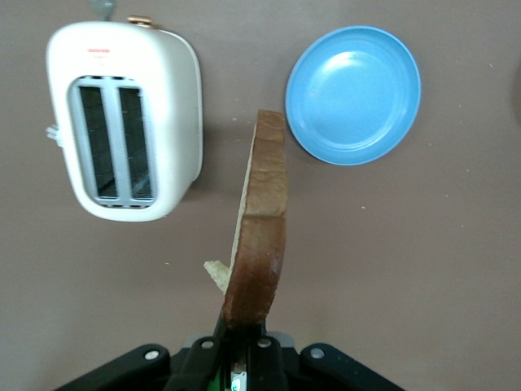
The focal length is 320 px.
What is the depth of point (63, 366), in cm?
71.9
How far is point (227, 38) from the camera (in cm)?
45.1
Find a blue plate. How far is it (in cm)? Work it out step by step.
Pixel: (353, 93)
Opposite edges: (353, 27), (353, 164)
Span in the image = 164 - 27 = 137 px
True span ≈ 19.7 cm
Distance = focal length × true span / span in the image = 320 × 19.7 / 137 = 46.0 cm
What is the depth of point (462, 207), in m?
0.56
